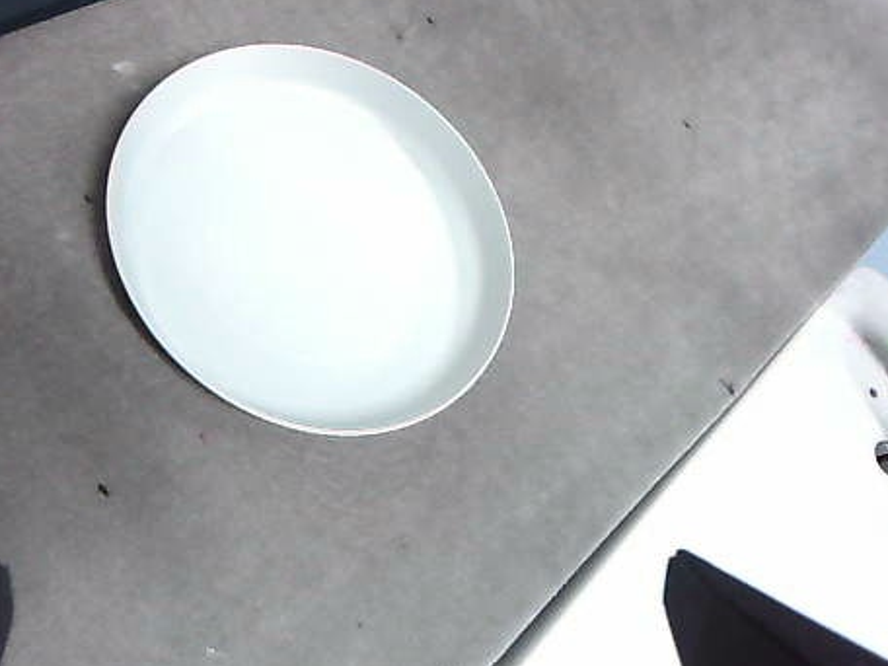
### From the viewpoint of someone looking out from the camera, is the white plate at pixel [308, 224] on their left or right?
Left

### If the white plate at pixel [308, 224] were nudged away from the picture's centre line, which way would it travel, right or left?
Left

